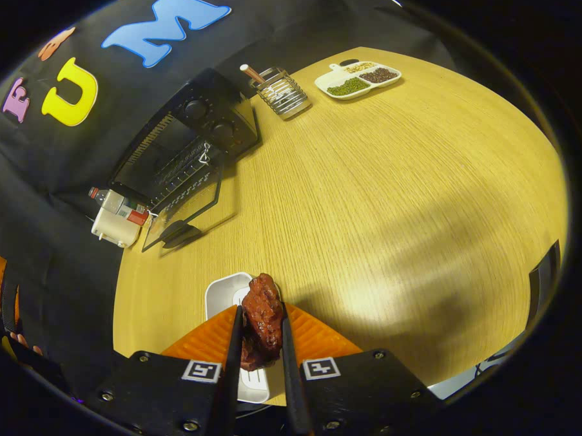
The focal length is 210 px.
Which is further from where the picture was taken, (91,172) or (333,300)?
(91,172)

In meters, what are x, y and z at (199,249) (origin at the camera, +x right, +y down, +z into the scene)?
(-0.143, 0.057, 0.303)

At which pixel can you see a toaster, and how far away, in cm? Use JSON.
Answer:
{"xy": [114, 225], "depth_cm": 44.7}

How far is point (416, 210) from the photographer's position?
160mm

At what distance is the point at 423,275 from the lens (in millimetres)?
131

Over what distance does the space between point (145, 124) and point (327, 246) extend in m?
0.346

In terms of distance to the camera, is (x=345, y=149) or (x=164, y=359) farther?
(x=345, y=149)

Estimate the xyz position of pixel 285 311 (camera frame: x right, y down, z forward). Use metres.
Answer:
(-0.001, 0.068, 0.123)

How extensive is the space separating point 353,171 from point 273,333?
0.192m

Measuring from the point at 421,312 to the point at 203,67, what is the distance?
73.3 cm

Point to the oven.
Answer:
(190, 136)

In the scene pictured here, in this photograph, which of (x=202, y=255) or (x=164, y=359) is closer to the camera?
(x=164, y=359)

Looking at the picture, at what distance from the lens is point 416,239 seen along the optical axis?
0.486 ft

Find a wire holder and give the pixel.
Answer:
(281, 91)

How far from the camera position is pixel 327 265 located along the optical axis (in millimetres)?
183

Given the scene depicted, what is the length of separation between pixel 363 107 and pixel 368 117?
0.032m

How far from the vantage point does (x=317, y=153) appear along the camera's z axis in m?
0.264

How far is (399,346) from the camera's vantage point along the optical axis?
0.111m

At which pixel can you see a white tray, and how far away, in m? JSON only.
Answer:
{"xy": [223, 292], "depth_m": 0.190}

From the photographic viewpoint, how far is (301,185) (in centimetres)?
25.1

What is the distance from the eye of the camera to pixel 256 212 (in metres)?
0.272
